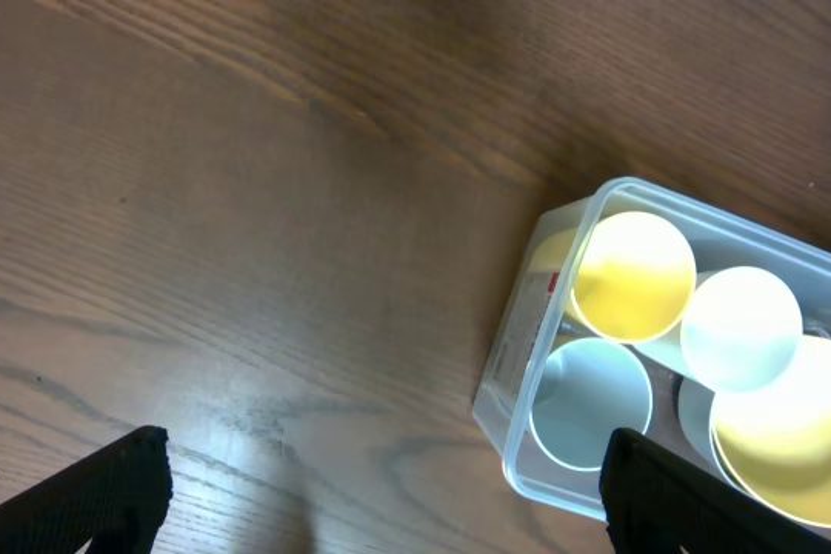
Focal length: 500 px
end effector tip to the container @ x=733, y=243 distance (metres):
0.300
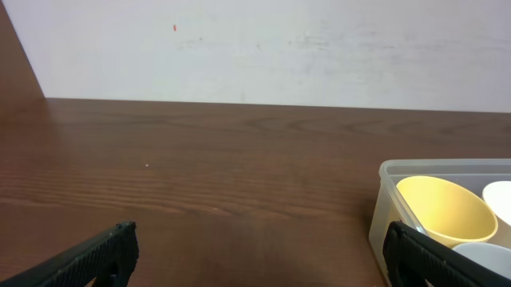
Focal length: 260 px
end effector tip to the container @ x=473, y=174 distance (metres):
0.279
